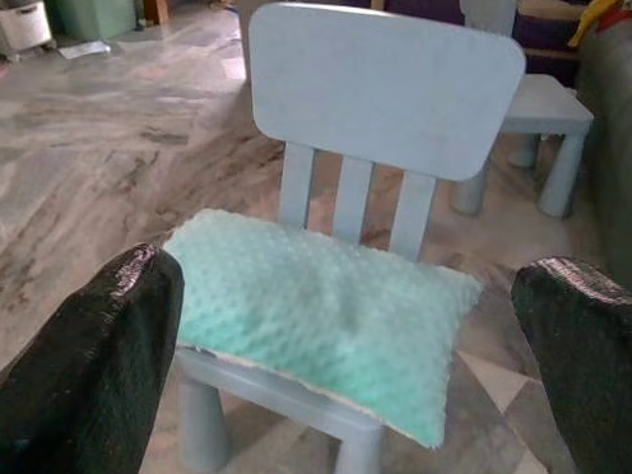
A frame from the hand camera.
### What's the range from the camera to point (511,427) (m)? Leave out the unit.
0.945

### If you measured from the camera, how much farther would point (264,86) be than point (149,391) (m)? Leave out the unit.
0.665

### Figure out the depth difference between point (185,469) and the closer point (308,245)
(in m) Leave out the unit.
0.151

